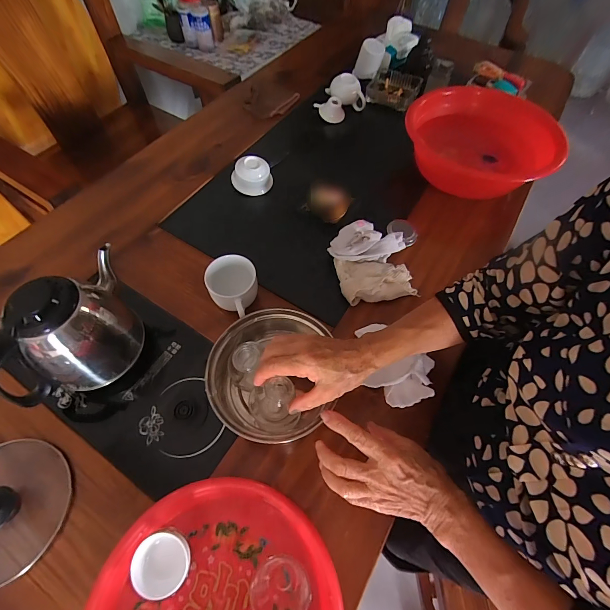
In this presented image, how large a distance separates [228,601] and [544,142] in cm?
90.0

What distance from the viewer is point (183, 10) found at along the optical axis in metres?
1.171

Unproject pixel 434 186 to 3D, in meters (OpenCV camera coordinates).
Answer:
(0.264, -0.242, 0.651)

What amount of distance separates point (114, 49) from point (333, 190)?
99.6 centimetres

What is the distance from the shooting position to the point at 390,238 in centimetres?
55.5

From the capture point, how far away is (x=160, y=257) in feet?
1.833

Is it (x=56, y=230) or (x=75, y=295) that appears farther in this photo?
(x=56, y=230)

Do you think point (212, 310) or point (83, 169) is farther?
point (83, 169)

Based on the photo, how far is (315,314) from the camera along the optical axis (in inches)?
20.59

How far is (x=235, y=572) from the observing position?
0.359 meters

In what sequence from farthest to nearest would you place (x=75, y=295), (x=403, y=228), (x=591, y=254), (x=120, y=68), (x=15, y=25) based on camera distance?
(x=120, y=68) > (x=15, y=25) > (x=403, y=228) > (x=75, y=295) > (x=591, y=254)

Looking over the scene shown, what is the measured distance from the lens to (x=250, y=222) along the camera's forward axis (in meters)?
0.620

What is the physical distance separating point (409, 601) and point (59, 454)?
1005 millimetres

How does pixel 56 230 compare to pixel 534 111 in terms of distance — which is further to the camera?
pixel 534 111

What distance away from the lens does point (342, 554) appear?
0.363 metres

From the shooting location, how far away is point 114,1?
1.145 m

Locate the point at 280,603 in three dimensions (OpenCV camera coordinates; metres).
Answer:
(-0.027, 0.321, 0.342)

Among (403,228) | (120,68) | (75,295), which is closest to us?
(75,295)

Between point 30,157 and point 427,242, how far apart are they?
3.196 ft

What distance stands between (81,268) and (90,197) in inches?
5.34

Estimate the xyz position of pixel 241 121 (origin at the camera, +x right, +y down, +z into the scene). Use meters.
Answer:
(-0.148, -0.429, 0.748)

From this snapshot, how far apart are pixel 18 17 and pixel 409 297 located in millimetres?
1351

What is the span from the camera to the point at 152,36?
125.7 centimetres
